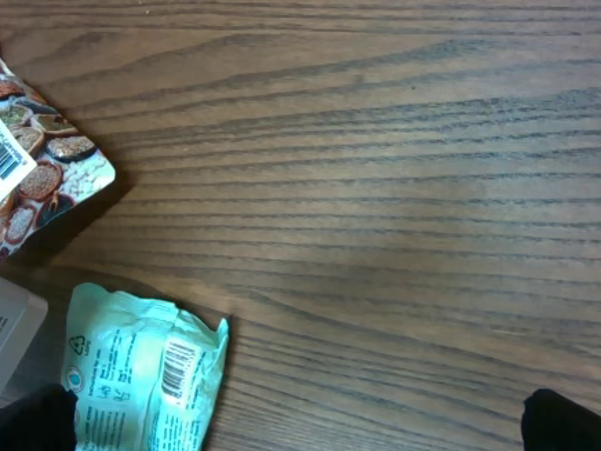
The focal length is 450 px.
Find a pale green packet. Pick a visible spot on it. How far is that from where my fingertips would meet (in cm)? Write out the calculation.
Where the fingertips would meet: pixel (309, 410), depth ≈ 9.5 cm
Pale green packet: pixel (144, 359), depth ≈ 20.7 cm
Forward = object depth - fingertip depth = 20.7 - 9.5 = 11.2 cm
Right of the fingertips ≈ -7.7 cm
Down from the fingertips ≈ 1.8 cm
Distance = sqrt(forward^2 + right^2 + down^2) = sqrt(11.2^2 + (-7.7)^2 + 1.8^2) = 13.7 cm
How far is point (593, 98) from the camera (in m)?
0.172
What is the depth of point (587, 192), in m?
0.175
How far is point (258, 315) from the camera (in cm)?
21.4
